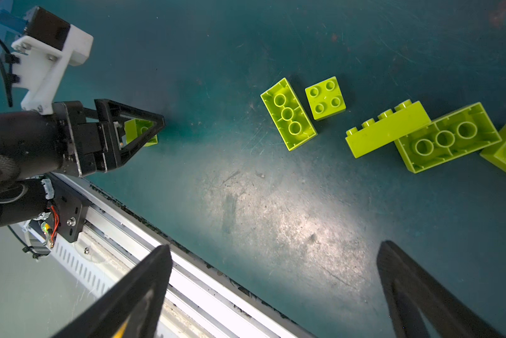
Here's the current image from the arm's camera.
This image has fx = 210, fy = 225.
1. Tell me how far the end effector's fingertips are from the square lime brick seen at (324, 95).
6.3 inches
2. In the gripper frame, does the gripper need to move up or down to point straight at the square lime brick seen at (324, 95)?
up
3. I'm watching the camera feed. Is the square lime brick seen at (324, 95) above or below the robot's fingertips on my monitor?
above
